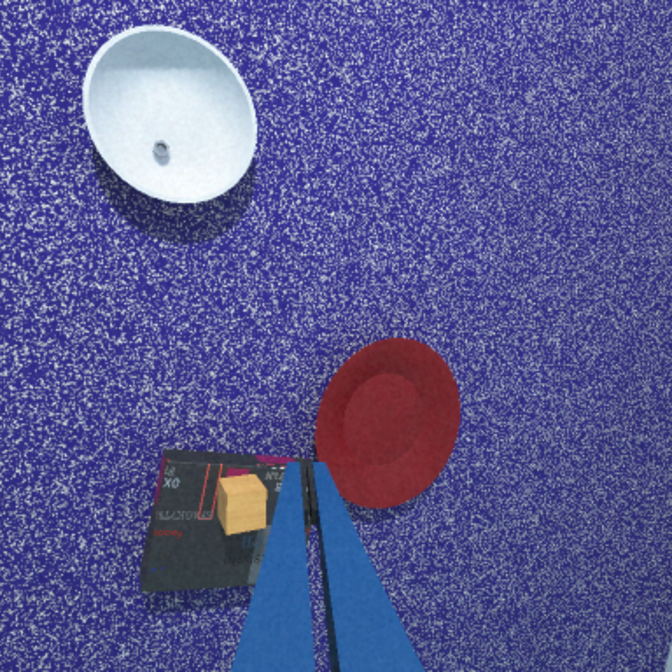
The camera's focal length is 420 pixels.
**Question:** Along the approach direction, how far must the gripper still advance to reach the bowl at (174, 109)? Measure in metres. Just the number.
**Answer:** 0.168

**Question:** Along the approach direction, how far must the gripper still advance to reach the box at (196, 524)? Measure in metres. Just the number.
**Answer:** 0.098

**Question:** Along the approach direction, how far must the gripper still advance to reach the block at (242, 504)? Measure in metres. Just the number.
**Answer:** 0.086

**Question:** Along the approach direction, how far must the gripper still advance to reach the plate at (387, 422)? Measure in metres. Just the number.
**Answer:** 0.188

